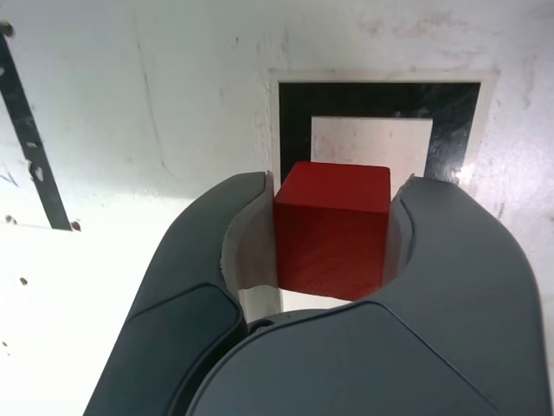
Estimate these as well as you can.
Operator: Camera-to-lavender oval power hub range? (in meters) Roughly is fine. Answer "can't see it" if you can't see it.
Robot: can't see it
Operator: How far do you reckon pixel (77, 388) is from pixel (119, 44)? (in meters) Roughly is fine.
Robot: 0.37
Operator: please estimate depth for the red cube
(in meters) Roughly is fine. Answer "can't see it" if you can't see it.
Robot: 0.11
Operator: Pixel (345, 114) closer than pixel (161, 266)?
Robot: No.
